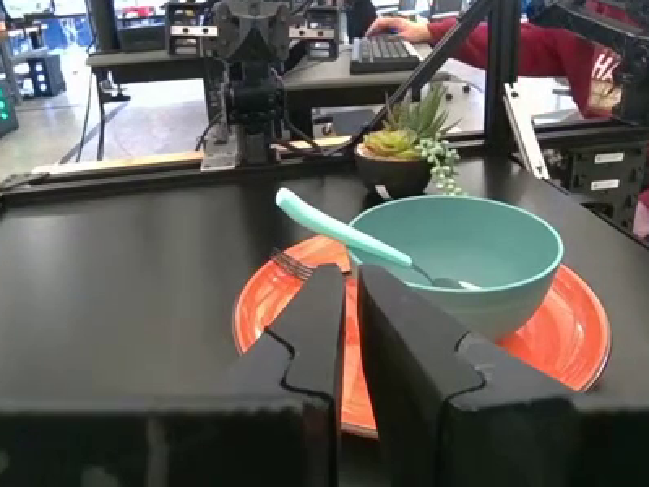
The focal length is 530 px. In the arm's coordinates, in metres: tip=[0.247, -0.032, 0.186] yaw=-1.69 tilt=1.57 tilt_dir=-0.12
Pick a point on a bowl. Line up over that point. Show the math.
Bowl: at (474, 241)
Where the gripper would land: below the image
Gap right in the image ≈ 0.117 m
Gap up in the image ≈ 0.296 m
Image right, in the arm's axes = (cos(yaw), sin(yaw)) = (cos(-1.69), sin(-1.69)) = (-0.119, -0.993)
Image up, in the arm's axes = (-sin(yaw), cos(yaw)) = (0.993, -0.119)
Move = gap right × image right + gap up × image up = 0.117 × (-0.119, -0.993) + 0.296 × (0.993, -0.119) = (0.280, -0.151) m
Target = tip + move = (0.247, -0.032) + (0.280, -0.151) = (0.527, -0.183) m
Length of the move = √(0.280² + (-0.151)²) = 0.318 m
Lined up already (within 0.02 m)? 0.318 ≥ 0.02, so no
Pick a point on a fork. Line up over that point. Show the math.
Fork: at (287, 262)
Where the gripper would land: below the image
Gap right in the image ≈ -0.040 m
Gap up in the image ≈ 0.322 m
Image right, in the arm's axes = (cos(yaw), sin(yaw)) = (cos(-1.69), sin(-1.69)) = (-0.119, -0.993)
Image up, in the arm's axes = (-sin(yaw), cos(yaw)) = (0.993, -0.119)
Move = gap right × image right + gap up × image up = -0.040 × (-0.119, -0.993) + 0.322 × (0.993, -0.119) = (0.325, 0.001) m
Target = tip + move = (0.247, -0.032) + (0.325, 0.001) = (0.572, -0.031) m
Length of the move = √(0.325² + 0.001²) = 0.325 m
Lined up already (within 0.02 m)? 0.325 ≥ 0.02, so no
